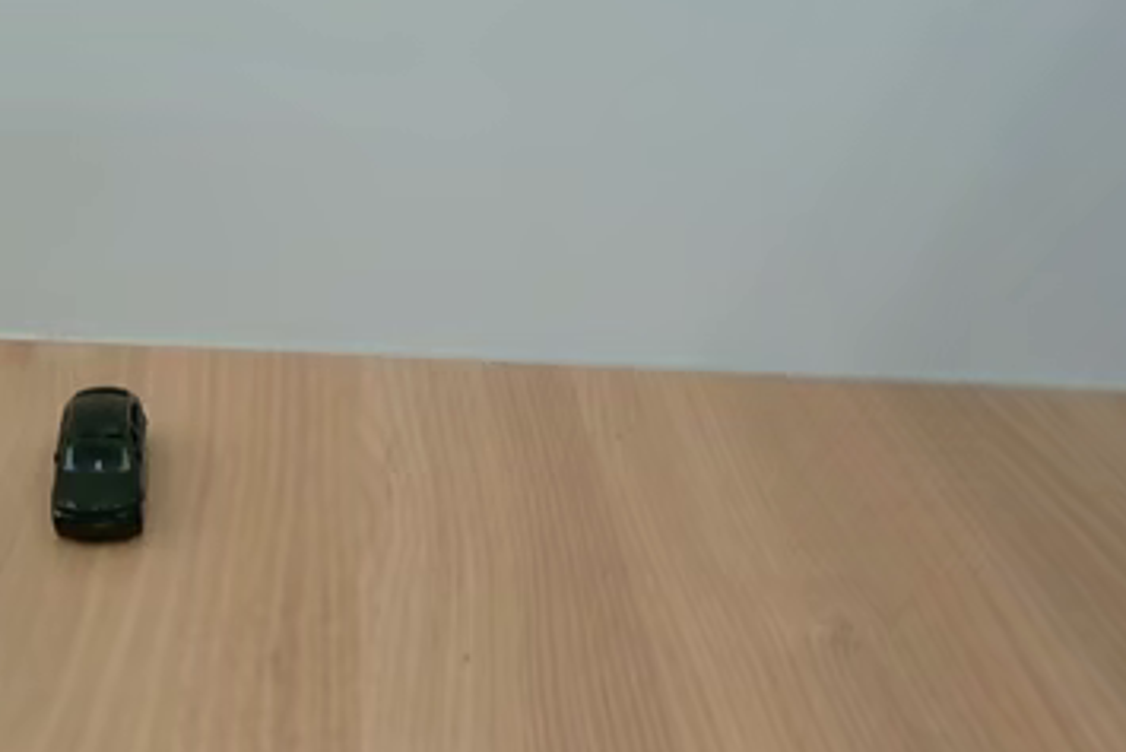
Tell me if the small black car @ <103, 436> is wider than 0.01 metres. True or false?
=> True.
